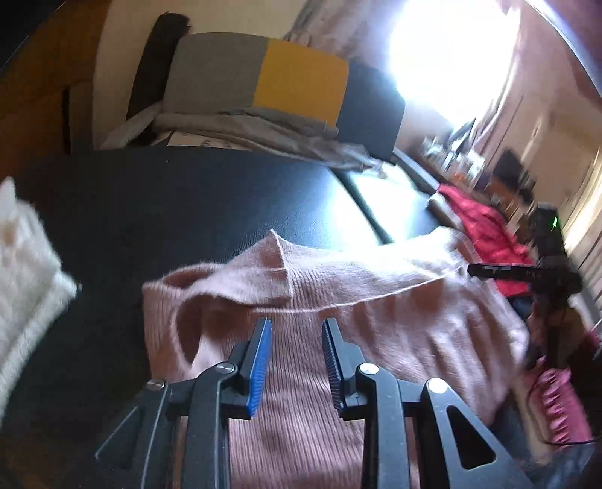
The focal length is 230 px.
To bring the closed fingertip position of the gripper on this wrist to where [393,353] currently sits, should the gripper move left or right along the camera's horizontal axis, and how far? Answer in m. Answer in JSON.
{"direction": "right", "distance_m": 0.091}

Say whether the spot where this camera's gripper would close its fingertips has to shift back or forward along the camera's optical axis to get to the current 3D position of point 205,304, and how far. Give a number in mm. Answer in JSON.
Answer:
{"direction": "forward", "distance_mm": 32}

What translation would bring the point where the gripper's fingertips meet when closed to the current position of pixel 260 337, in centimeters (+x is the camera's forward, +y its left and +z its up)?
(-2.9, 1.6, 0.0)

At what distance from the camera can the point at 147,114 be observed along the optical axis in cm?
59.6

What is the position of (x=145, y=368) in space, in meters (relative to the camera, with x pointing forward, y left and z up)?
(0.147, 0.123, -0.088)

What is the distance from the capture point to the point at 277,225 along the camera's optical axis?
318 millimetres

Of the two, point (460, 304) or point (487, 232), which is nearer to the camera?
point (460, 304)

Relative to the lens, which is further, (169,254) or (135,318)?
(169,254)

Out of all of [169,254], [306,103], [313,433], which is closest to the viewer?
[313,433]

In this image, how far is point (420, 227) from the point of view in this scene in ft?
1.515

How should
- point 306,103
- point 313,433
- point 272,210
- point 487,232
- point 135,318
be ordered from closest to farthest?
1. point 313,433
2. point 135,318
3. point 272,210
4. point 487,232
5. point 306,103

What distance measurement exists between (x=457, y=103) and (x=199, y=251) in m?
1.968

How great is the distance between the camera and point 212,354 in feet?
0.481

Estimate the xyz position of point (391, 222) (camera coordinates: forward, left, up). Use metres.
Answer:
(0.430, -0.189, 0.076)

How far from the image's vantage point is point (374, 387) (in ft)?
0.225

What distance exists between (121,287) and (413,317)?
30.5 centimetres

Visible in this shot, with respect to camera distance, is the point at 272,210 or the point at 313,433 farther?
the point at 272,210

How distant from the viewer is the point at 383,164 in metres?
0.932

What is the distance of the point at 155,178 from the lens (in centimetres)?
32.2

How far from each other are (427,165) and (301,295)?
1.556 meters

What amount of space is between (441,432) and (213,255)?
253 millimetres

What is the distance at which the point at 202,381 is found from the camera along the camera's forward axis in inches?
2.70

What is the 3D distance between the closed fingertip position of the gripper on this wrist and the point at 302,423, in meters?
0.076

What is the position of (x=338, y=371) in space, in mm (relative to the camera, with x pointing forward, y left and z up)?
(81, -16, -42)

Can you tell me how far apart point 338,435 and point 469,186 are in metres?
1.826

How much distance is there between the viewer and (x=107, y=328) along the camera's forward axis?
15.4cm

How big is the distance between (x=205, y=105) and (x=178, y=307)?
90.1 centimetres
